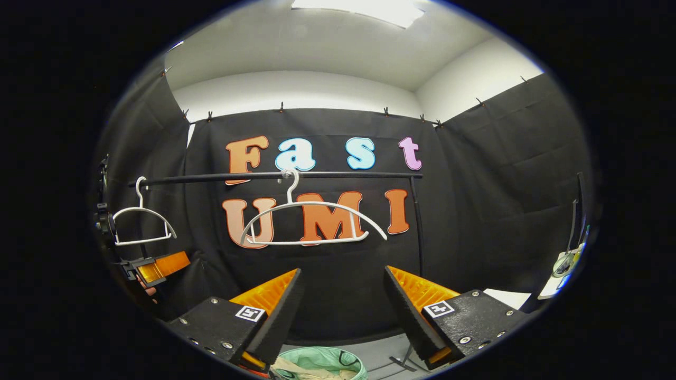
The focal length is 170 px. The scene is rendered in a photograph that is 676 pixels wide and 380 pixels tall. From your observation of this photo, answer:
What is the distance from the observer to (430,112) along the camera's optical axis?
6.399ft

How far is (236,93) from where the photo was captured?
4.269 ft

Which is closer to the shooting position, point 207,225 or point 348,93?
point 207,225

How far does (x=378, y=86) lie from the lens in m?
2.033

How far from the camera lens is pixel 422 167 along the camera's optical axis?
3.966 ft

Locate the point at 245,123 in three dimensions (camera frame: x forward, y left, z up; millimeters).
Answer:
(967, 665, 570)

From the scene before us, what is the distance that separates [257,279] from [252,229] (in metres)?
0.628

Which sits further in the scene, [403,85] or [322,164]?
[403,85]

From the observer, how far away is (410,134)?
4.142 ft

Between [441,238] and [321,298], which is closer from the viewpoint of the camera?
[321,298]

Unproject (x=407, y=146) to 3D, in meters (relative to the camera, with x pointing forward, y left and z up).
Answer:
(1.210, -0.547, 0.426)

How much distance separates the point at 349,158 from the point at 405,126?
67.5 cm

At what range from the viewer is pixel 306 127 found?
1.078 meters

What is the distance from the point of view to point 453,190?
49.06 inches

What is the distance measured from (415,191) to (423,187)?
2.266 feet

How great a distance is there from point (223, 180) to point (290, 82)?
196.2 cm

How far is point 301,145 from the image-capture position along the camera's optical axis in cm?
103.5
